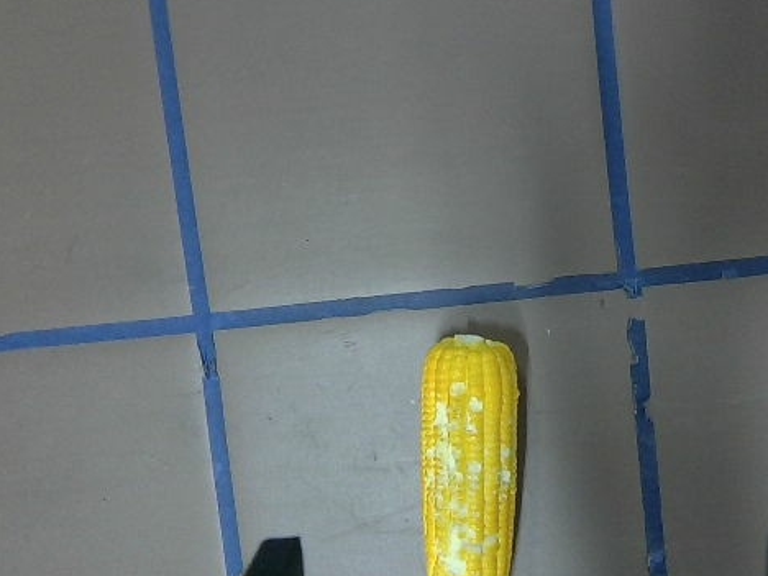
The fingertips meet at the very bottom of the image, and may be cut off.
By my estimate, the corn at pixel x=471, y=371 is 38 cm from the camera.
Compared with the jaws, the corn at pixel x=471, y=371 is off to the left.
